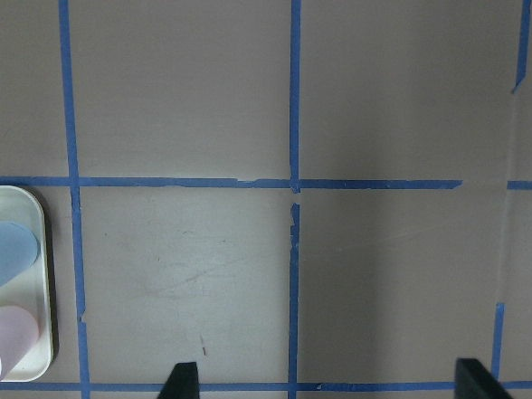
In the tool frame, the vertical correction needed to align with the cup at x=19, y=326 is 9 centimetres down.
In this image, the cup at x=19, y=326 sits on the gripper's left.
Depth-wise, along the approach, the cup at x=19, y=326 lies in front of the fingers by 28 centimetres.
